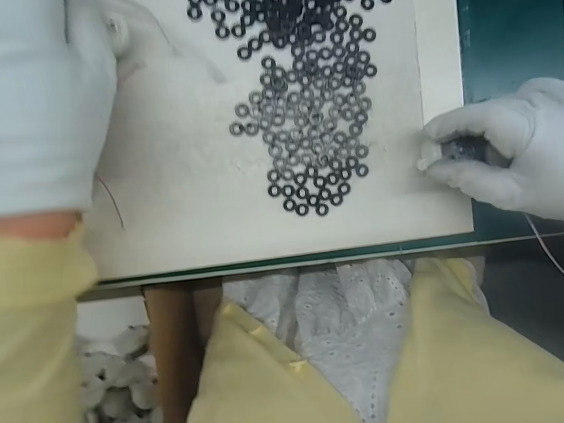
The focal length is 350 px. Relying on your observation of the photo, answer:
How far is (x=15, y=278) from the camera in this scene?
0.626 ft

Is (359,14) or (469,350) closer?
(469,350)

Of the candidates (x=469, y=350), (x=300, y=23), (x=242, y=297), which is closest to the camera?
(x=469, y=350)

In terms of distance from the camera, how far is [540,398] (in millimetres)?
167

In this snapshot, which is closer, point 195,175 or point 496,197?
point 496,197

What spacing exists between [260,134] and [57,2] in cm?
13.3

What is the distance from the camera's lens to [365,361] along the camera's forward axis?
223 millimetres

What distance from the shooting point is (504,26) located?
0.857 ft

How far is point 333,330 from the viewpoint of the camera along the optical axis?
272mm

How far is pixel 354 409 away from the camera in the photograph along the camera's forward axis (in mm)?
195

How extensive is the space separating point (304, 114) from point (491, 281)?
1.396 ft

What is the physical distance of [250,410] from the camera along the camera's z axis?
210mm

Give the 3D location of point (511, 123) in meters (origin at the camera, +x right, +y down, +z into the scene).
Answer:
(0.139, -0.053, 0.195)

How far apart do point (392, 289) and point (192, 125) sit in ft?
0.661

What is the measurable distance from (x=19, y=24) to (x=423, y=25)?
25.4 cm

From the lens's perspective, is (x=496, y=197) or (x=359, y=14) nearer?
(x=496, y=197)

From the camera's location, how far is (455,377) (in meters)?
0.190

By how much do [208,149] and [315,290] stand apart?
172 millimetres

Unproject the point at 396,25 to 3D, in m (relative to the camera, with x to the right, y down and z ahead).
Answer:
(0.089, -0.143, 0.258)

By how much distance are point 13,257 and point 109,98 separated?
0.324ft

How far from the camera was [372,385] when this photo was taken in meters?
0.204

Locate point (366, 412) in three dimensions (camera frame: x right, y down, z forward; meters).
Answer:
(0.048, 0.114, 0.193)

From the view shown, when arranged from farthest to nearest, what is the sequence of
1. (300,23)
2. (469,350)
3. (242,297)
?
(242,297)
(300,23)
(469,350)
